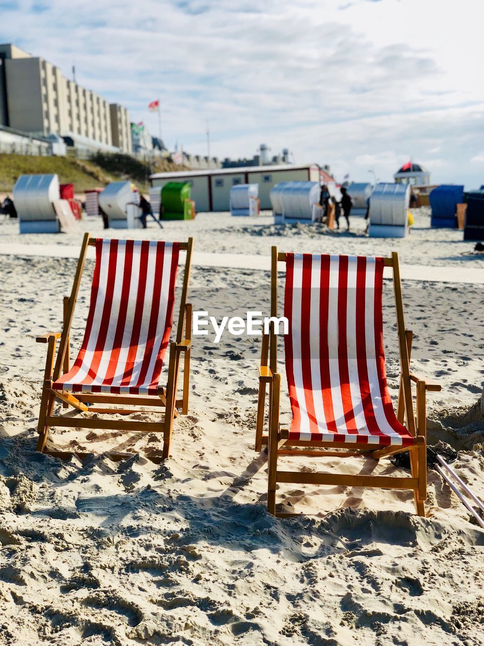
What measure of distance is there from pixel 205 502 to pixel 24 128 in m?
68.8

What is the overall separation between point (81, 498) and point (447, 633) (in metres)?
1.66

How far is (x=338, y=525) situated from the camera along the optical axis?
2.77 m

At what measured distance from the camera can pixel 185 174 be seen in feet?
123

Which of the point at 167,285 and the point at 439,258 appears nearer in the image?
the point at 167,285

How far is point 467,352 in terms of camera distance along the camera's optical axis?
5.44 metres

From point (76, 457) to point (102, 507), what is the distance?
556mm

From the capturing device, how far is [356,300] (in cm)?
365

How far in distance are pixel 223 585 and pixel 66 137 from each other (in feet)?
228

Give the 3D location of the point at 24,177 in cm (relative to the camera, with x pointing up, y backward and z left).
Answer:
(404, -1753, 605)

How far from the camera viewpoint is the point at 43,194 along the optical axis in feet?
56.4

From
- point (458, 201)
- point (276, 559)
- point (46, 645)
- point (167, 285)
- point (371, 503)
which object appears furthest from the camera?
point (458, 201)

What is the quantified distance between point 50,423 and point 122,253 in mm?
1261

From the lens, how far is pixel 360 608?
2.19 m

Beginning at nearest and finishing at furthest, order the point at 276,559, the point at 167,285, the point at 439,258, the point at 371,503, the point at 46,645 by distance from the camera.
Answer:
the point at 46,645
the point at 276,559
the point at 371,503
the point at 167,285
the point at 439,258

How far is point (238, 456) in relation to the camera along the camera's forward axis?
3.52 metres

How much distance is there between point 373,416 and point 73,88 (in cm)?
7881

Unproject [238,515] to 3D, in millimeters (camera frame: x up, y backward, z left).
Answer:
(-865, -2832, 15)

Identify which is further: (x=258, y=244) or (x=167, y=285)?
(x=258, y=244)

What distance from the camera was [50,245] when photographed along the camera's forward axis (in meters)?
13.5

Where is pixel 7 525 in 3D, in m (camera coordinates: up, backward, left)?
(-0.84, -2.62, 0.98)

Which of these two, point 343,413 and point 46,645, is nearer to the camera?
point 46,645

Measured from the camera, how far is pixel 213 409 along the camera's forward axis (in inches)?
165
